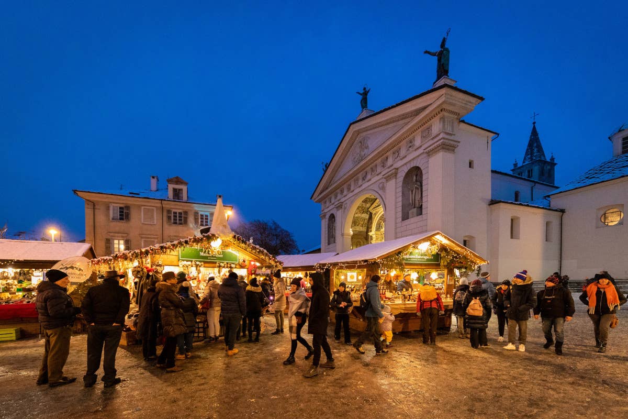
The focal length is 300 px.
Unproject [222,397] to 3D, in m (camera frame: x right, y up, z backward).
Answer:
(-1.39, -2.86, -4.64)

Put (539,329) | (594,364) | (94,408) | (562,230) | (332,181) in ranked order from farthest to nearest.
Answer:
(332,181) > (562,230) > (539,329) > (594,364) > (94,408)

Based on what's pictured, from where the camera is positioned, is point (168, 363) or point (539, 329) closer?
point (168, 363)

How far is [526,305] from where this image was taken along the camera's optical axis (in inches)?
274

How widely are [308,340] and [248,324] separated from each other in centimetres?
172

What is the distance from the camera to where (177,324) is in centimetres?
561

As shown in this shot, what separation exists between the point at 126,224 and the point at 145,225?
5.20ft

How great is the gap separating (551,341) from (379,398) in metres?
5.56

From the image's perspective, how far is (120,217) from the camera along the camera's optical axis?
28.0 meters

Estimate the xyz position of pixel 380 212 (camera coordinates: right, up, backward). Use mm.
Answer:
(5948, -257, -27156)

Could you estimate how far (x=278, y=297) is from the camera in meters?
9.05

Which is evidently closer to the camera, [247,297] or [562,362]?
[562,362]

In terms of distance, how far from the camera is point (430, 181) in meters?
17.2

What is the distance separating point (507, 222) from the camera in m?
18.0

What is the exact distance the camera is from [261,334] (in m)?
9.16

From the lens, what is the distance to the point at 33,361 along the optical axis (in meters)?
6.52

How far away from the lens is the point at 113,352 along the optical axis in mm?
5000

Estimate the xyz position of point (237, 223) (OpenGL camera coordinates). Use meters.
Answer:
(-11.12, -2.10, -44.47)

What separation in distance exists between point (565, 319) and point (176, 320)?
8.58 m

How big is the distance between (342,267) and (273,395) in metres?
7.65

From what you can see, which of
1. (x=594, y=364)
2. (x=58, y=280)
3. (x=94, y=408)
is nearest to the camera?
(x=94, y=408)

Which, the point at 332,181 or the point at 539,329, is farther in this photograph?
the point at 332,181

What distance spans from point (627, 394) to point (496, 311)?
3511mm
